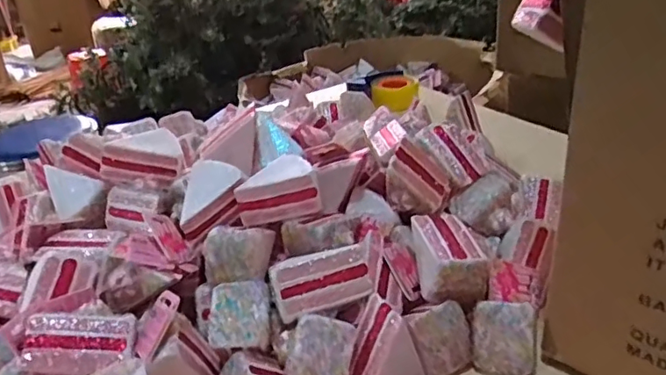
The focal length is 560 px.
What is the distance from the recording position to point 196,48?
2746 mm

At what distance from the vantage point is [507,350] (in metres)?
0.511

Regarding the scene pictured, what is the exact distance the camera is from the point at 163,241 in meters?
0.572

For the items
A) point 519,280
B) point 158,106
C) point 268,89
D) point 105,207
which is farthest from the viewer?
point 158,106

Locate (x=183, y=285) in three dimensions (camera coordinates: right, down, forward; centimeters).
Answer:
(-16.0, 10.5, 59.3)

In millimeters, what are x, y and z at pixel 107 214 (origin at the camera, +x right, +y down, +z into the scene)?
(-264, 32, 647)

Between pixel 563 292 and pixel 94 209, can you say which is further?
pixel 94 209

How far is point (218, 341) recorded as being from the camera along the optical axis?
48.4 centimetres

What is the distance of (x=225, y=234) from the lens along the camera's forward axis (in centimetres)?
52.9

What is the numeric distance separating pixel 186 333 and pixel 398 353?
0.633ft

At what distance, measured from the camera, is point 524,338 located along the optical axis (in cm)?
50.6

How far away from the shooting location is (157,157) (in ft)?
2.128

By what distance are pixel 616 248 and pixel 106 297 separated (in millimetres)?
469

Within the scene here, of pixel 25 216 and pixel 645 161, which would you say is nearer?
pixel 645 161

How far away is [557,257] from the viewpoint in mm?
486

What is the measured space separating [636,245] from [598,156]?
0.263 ft

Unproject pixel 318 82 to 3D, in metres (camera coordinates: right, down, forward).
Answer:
(-0.052, -0.390, 2.066)

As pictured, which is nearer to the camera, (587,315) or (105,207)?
(587,315)

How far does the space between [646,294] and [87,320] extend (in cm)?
47.0

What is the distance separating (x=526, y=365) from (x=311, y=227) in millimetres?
239

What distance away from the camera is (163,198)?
649 millimetres

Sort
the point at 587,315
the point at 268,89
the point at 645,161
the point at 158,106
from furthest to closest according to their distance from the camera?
the point at 158,106 → the point at 268,89 → the point at 587,315 → the point at 645,161

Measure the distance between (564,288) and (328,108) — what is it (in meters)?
0.678
